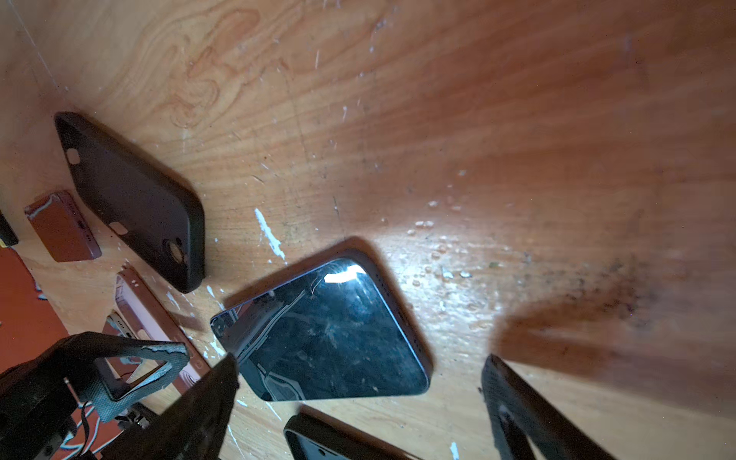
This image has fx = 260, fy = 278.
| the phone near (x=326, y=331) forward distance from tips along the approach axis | 0.03 m |
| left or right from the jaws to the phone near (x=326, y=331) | left |
